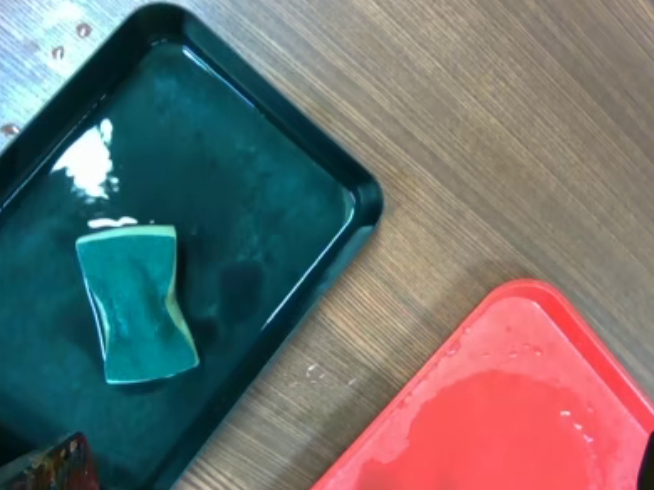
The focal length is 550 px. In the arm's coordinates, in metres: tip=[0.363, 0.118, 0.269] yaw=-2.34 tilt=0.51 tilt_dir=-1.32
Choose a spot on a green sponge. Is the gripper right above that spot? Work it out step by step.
Green sponge: at (124, 254)
Where the gripper would land: (249, 310)
Error right in the image ≈ -0.073 m
Error up in the image ≈ 0.037 m
Image right, in the arm's axes = (cos(yaw), sin(yaw)) = (cos(-2.34), sin(-2.34)) = (-0.696, -0.718)
Image up, in the arm's axes = (-sin(yaw), cos(yaw)) = (0.718, -0.696)
Move = error right × image right + error up × image up = -0.073 × (-0.696, -0.718) + 0.037 × (0.718, -0.696) = (0.077, 0.027) m
New position = tip + move = (0.363, 0.118) + (0.077, 0.027) = (0.440, 0.145) m
Length of the move = √(0.077² + 0.027²) = 0.082 m
Lined up (within 0.02 m)? 0.082 ≥ 0.02, so no
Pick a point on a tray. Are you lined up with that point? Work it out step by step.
Tray: at (165, 143)
Where the gripper would land: (249, 310)
Error right in the image ≈ -0.054 m
Error up in the image ≈ 0.108 m
Image right, in the arm's axes = (cos(yaw), sin(yaw)) = (cos(-2.34), sin(-2.34)) = (-0.696, -0.718)
Image up, in the arm's axes = (-sin(yaw), cos(yaw)) = (0.718, -0.696)
Move = error right × image right + error up × image up = -0.054 × (-0.696, -0.718) + 0.108 × (0.718, -0.696) = (0.115, -0.036) m
New position = tip + move = (0.363, 0.118) + (0.115, -0.036) = (0.478, 0.082) m
Length of the move = √(0.115² + (-0.036)²) = 0.121 m
Lined up (within 0.02 m)? 0.121 ≥ 0.02, so no
